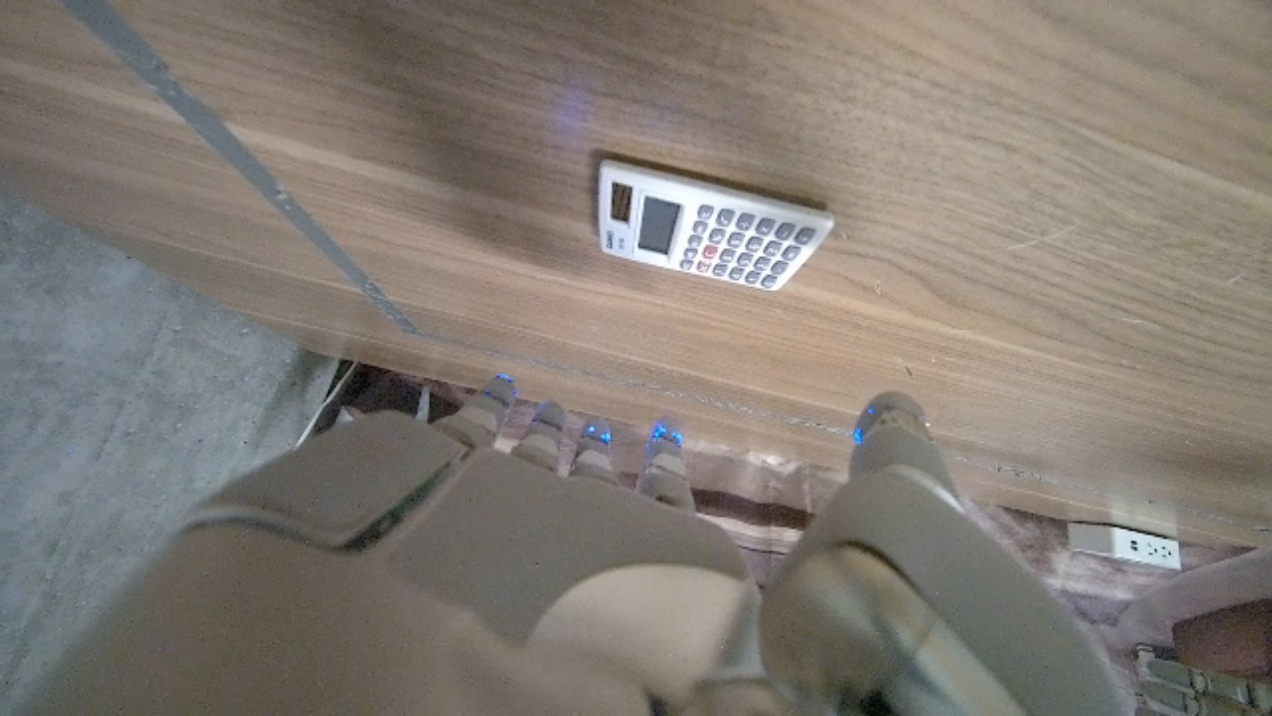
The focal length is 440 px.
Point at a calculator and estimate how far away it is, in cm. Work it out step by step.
Position in the image: (696, 227)
Opposite edges: (599, 205), (811, 253)
Span in pixels = sqrt((811 - 599)^2 + (253 - 205)^2) = 217 px
Physical span: about 8.1 cm
Distance from the camera = focal length * physical span / span in pixels = 440 * 8.1 / 217 = 16.4 cm
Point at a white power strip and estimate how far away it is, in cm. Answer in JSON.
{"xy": [1119, 543], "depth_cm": 74.1}
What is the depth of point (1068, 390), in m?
0.27
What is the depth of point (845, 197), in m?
0.15
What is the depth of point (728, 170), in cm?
14.6
